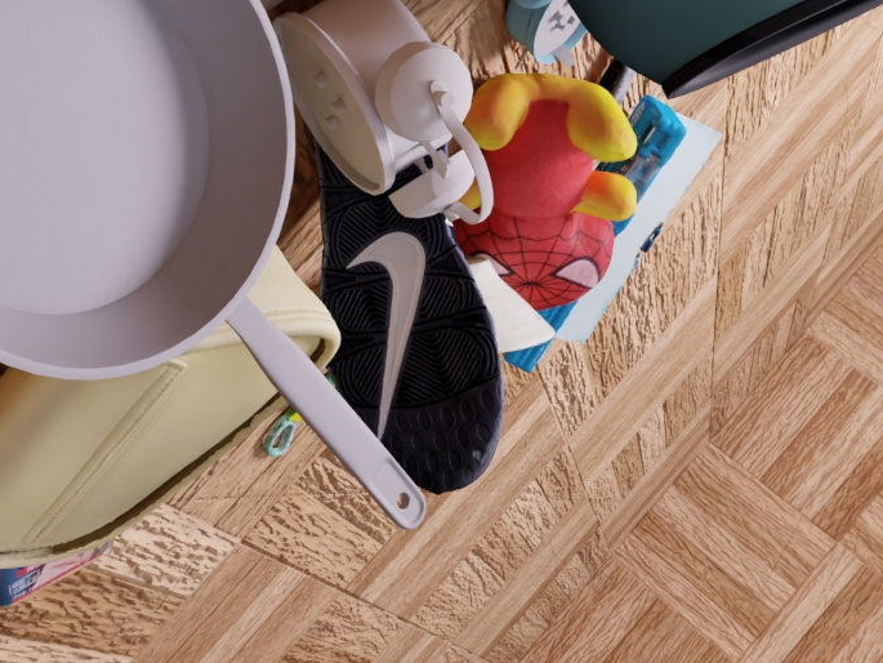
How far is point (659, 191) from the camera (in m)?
1.000
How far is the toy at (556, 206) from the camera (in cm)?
89.1
